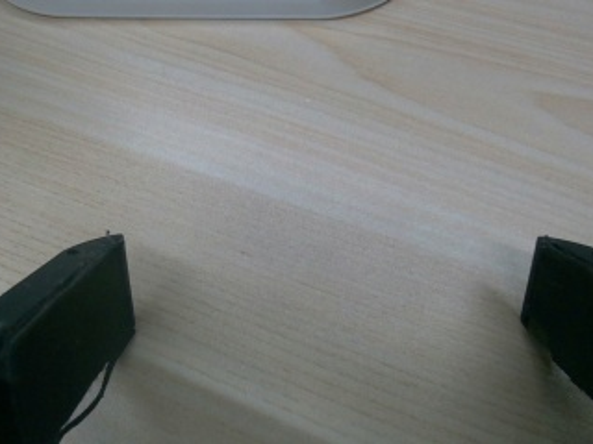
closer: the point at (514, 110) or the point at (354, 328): The point at (354, 328)
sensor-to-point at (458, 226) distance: 11.0 cm
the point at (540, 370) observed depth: 9.3 cm
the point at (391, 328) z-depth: 9.8 cm
